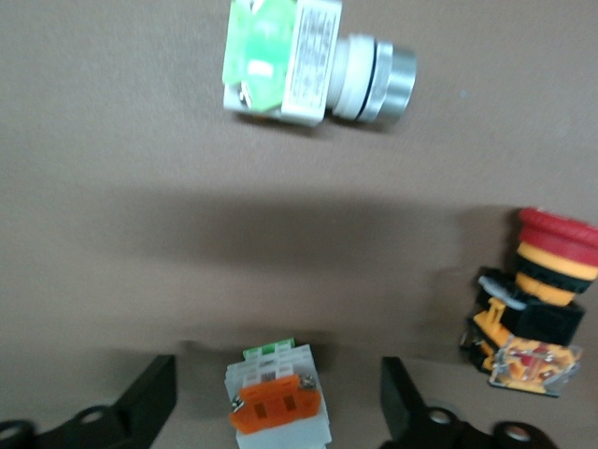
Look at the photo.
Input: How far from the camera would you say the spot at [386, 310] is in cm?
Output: 16.7
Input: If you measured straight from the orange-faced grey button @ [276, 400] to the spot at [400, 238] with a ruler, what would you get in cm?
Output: 8.5
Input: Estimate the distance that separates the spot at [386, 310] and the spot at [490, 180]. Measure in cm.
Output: 7.4
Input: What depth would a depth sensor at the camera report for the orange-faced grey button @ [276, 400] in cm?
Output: 14.3
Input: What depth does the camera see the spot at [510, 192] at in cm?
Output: 16.0
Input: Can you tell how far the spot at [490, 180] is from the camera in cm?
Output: 15.8
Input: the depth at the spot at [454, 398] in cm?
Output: 18.1
